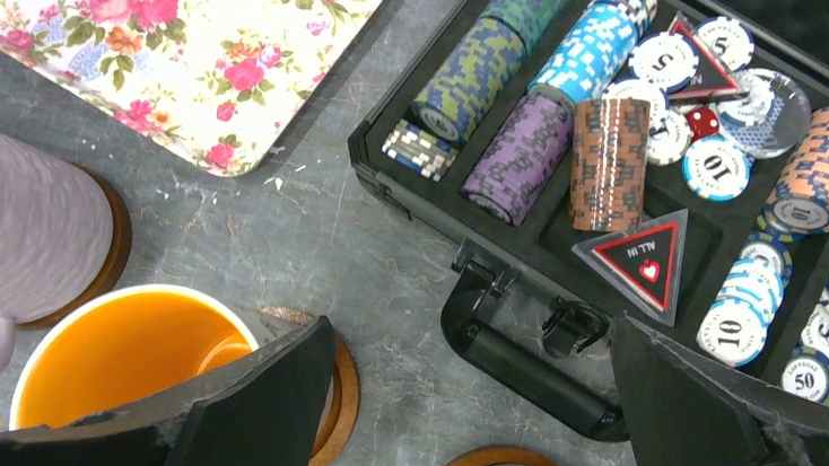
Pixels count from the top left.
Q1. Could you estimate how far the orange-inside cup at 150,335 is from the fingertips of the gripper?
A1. Looks like 161 mm.

